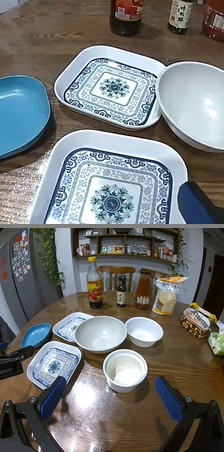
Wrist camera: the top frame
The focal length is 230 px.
The distance from the round wooden tabletop at (8, 45) to the large grey-white bowl at (207, 107) is 370 mm.
From where the picture was taken, the large grey-white bowl at (207, 107) is about 309 mm away.
Relative to the camera, the blue dish at (1, 118) sits at a depth of 278 mm.
From the lens, pixel (207, 202) is about 89 mm away.
The distance from the camera to the round wooden tabletop at (8, 45) is 404 mm.
Comparing pixel (112, 119) and pixel (90, 83), the more distant object is pixel (90, 83).
Between pixel (113, 205) and pixel (87, 114), the lens is nearest to pixel (113, 205).
